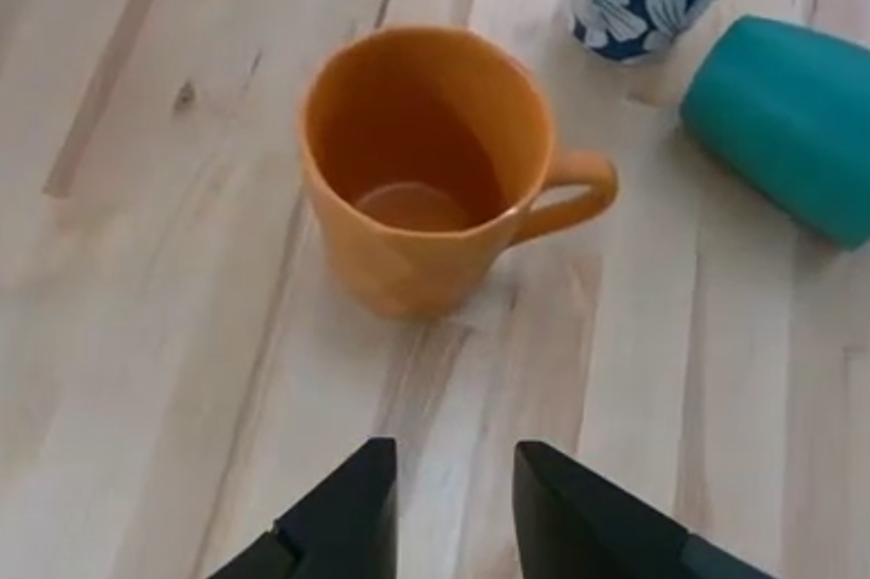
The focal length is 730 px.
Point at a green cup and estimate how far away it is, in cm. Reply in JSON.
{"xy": [832, 122], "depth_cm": 29.4}
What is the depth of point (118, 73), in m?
0.361
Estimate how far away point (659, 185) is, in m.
0.357
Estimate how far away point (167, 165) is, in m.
0.346
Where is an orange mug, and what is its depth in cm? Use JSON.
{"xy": [427, 129], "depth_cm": 30.6}
